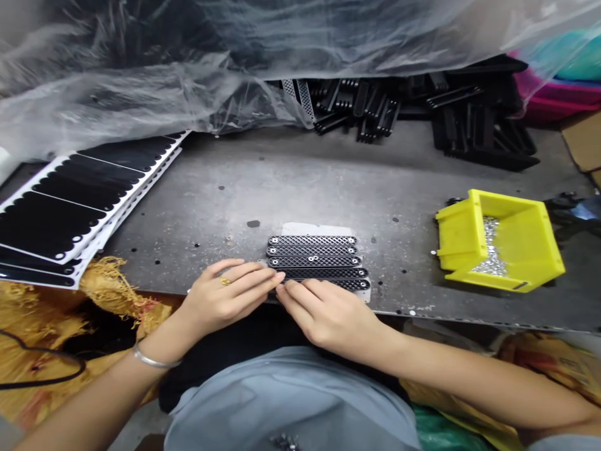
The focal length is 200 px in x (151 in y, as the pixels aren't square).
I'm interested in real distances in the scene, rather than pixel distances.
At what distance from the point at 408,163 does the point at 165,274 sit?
53.5 cm

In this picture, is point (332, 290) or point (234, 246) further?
point (234, 246)

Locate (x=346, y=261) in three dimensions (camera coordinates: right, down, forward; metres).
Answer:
(0.065, 0.069, 0.303)

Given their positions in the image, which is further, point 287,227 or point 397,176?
point 397,176

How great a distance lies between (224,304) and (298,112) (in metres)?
0.448

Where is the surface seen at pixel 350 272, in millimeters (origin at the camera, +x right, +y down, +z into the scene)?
(69, 88, 297)

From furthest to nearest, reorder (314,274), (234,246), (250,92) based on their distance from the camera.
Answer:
(250,92), (234,246), (314,274)

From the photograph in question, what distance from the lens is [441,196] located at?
17.21 inches

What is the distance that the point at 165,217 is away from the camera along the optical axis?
0.309 meters

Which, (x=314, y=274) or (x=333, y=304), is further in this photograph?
(x=314, y=274)

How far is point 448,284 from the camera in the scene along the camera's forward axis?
14.07 inches

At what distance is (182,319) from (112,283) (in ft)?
0.445

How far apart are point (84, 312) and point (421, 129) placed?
0.955 metres

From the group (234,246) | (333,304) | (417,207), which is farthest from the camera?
(417,207)

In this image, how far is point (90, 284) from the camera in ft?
0.795

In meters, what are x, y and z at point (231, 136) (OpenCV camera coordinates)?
(-0.147, -0.246, 0.414)

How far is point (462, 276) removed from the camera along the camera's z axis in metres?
0.321

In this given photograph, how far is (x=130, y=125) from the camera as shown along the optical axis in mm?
285

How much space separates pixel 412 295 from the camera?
33.6 cm

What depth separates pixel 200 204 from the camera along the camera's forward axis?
330 millimetres

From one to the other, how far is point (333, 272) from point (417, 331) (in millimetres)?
458

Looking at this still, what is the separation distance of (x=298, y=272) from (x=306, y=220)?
0.125 meters

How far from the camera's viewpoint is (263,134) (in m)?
0.428
